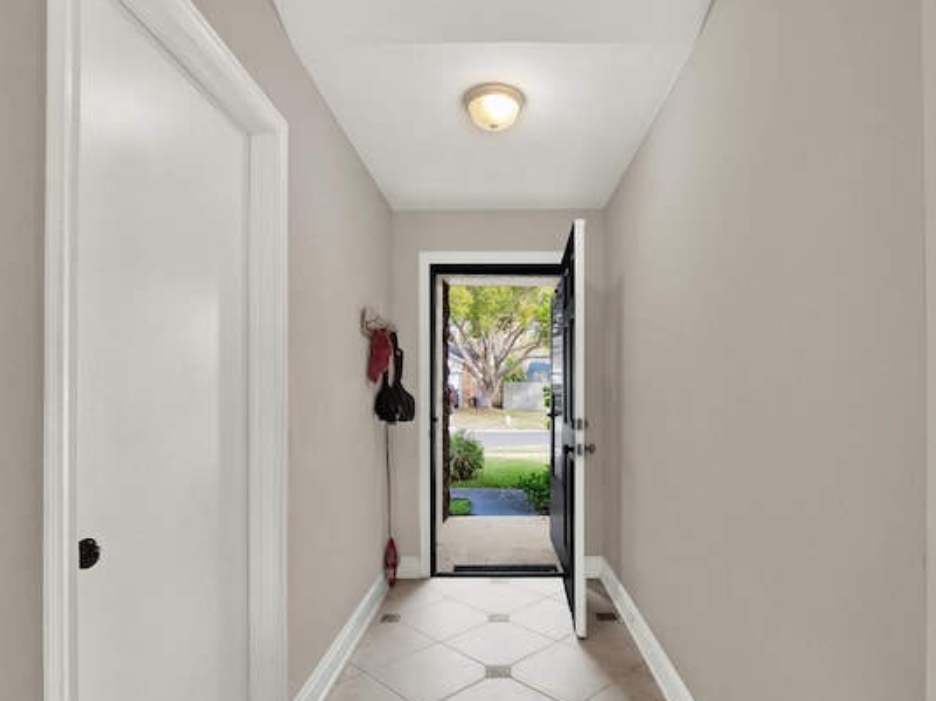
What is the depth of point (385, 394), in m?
2.975
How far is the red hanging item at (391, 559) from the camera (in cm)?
317.2
